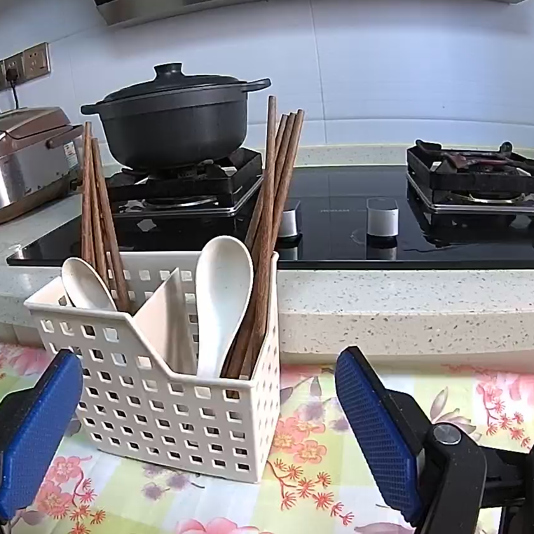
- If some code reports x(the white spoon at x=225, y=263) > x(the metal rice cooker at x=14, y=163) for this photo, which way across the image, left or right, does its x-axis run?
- Right.
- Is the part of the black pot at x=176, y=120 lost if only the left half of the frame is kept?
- No.
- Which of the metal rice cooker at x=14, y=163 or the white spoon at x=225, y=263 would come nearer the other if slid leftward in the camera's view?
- The white spoon.
